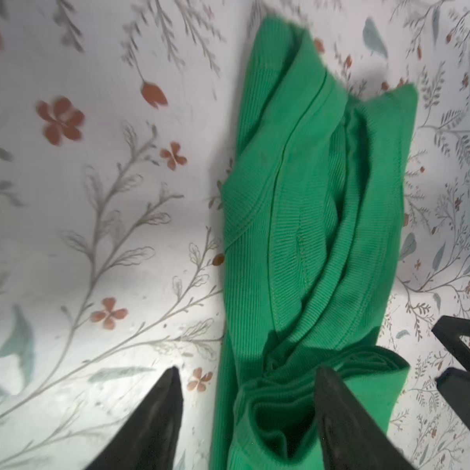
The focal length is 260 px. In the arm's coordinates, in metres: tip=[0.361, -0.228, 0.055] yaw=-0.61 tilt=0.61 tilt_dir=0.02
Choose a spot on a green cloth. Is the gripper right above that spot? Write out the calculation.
Green cloth: pixel (314, 208)
Going straight down, the gripper lands at: (201, 324)
Gap right in the image ≈ 0.066 m
Gap up in the image ≈ 0.057 m
Image right, in the arm's axes = (cos(yaw), sin(yaw)) = (cos(-0.61), sin(-0.61)) = (0.820, -0.573)
Image up, in the arm's axes = (-sin(yaw), cos(yaw)) = (0.573, 0.820)
Move = gap right × image right + gap up × image up = 0.066 × (0.820, -0.573) + 0.057 × (0.573, 0.820) = (0.087, 0.009) m
Goal = tip + move = (0.361, -0.228) + (0.087, 0.009) = (0.448, -0.219) m
Length of the move = √(0.087² + 0.009²) = 0.087 m
Lined up (within 0.02 m)? 0.087 ≥ 0.02, so no
